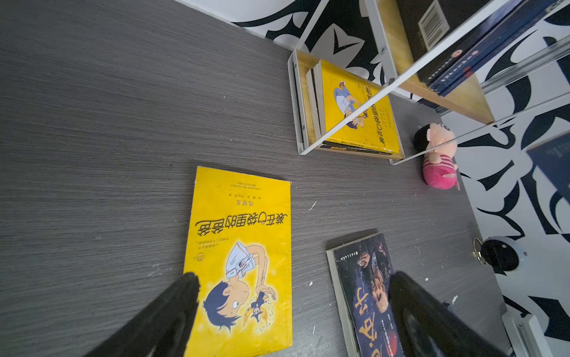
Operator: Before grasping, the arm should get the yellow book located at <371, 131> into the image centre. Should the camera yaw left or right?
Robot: Right.
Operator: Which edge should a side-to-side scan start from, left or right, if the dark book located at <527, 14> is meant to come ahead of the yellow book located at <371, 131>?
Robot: Right.
